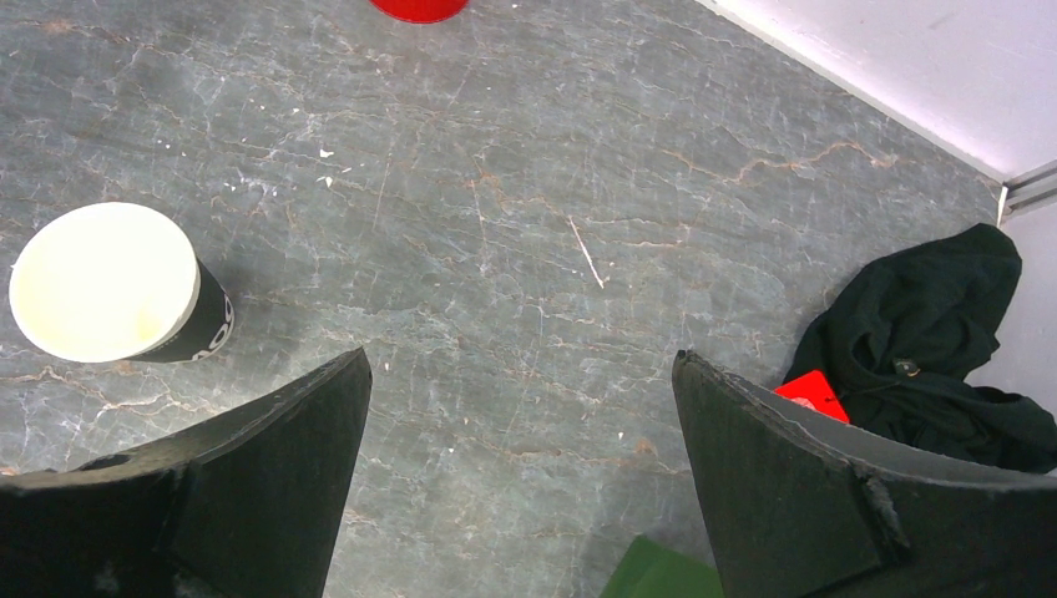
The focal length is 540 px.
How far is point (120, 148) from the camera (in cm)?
41.3
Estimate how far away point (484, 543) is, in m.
0.391
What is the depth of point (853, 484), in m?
0.068
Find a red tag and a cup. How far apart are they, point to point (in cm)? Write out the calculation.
Red tag: at (817, 393), depth ≈ 43.3 cm
Cup: at (115, 293), depth ≈ 28.8 cm
Offset across the image ≈ 46.3 cm
Depth offset = 43.3 - 28.8 = 14.5 cm
Straight-line distance = sqrt(offset across the image^2 + depth offset^2) = sqrt(46.3^2 + 14.5^2) = 48.5 cm
